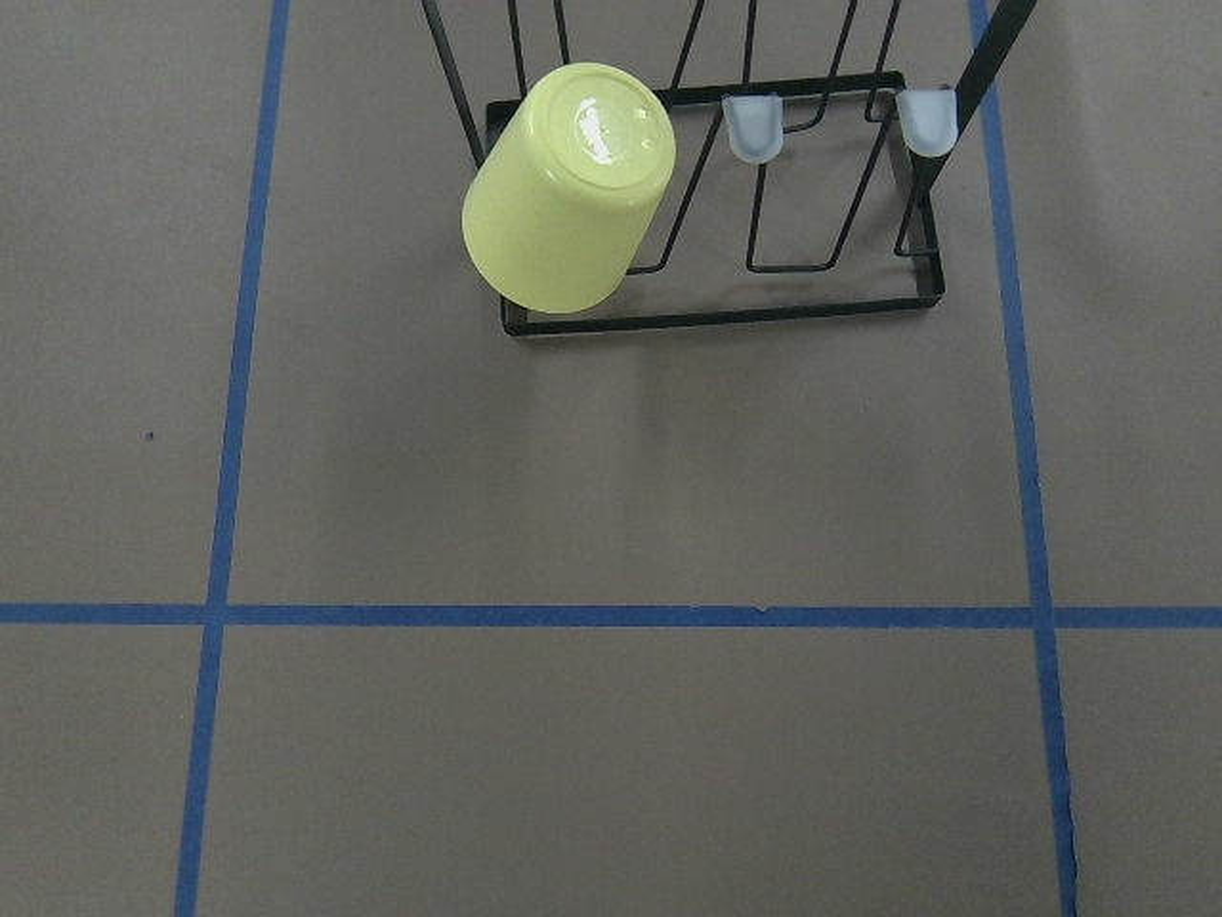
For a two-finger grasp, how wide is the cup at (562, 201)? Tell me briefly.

Around 0.064 m, I'd say.

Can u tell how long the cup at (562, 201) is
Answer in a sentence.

It's about 0.101 m long.

